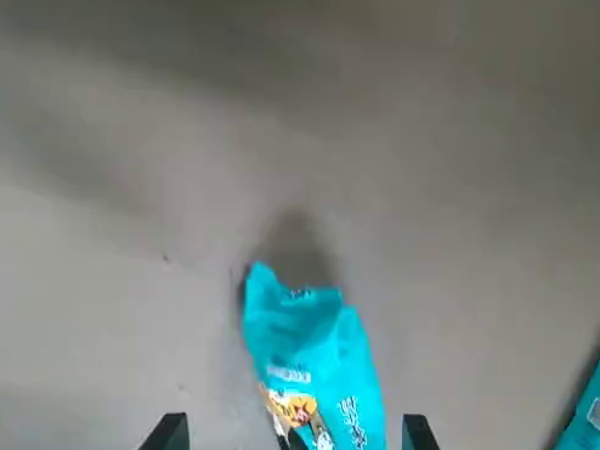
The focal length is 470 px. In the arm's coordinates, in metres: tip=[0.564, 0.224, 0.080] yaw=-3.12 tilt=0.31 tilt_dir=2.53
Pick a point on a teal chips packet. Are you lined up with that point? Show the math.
Teal chips packet: at (316, 410)
Going straight down, the gripper lands at: (282, 381)
Gap right in the image ≈ 0.014 m
Gap up in the image ≈ -0.015 m
Image right, in the arm's axes = (cos(yaw), sin(yaw)) = (cos(-3.12), sin(-3.12)) = (-1.000, -0.022)
Image up, in the arm's axes = (-sin(yaw), cos(yaw)) = (0.022, -1.000)
Move = gap right × image right + gap up × image up = 0.014 × (-1.000, -0.022) + (-0.015) × (0.022, -1.000) = (-0.014, 0.015) m
New position = tip + move = (0.564, 0.224) + (-0.014, 0.015) = (0.550, 0.239) m
Length of the move = √((-0.014)² + 0.015²) = 0.021 m
Lined up (within 0.02 m)? 0.021 ≥ 0.02, so no
